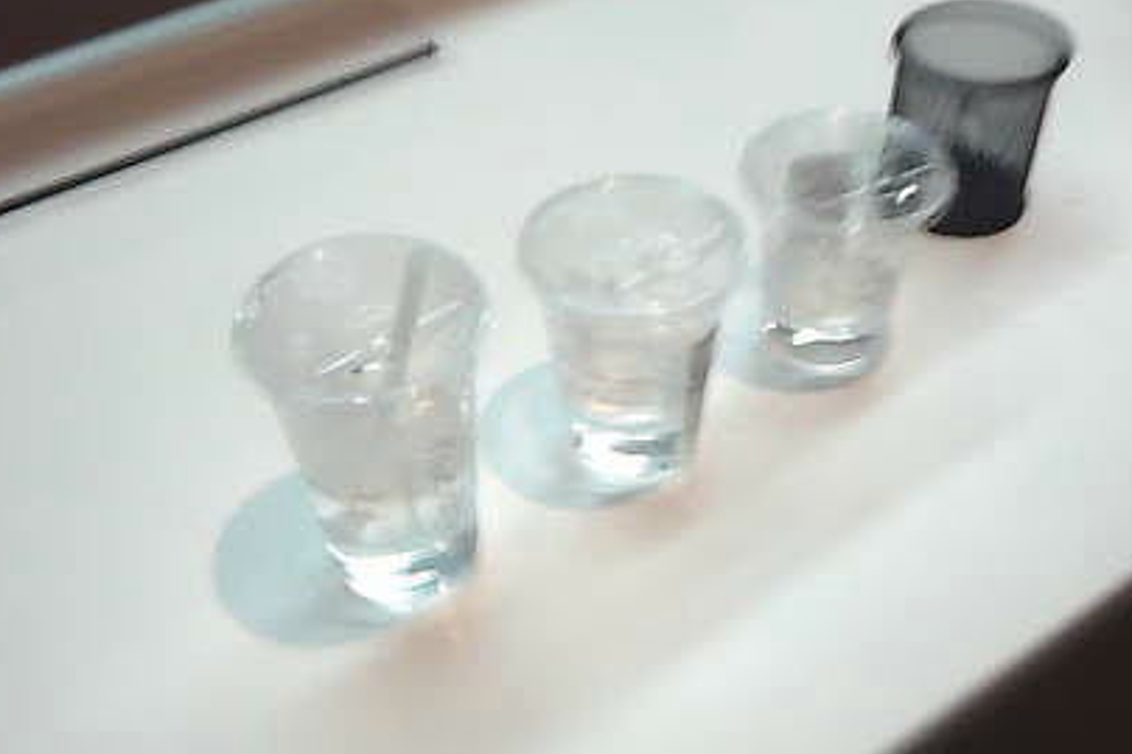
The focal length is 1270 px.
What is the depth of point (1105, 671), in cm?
152.9
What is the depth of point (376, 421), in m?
0.460
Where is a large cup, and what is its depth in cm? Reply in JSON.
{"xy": [362, 332], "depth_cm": 47.5}
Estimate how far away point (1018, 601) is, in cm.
54.6
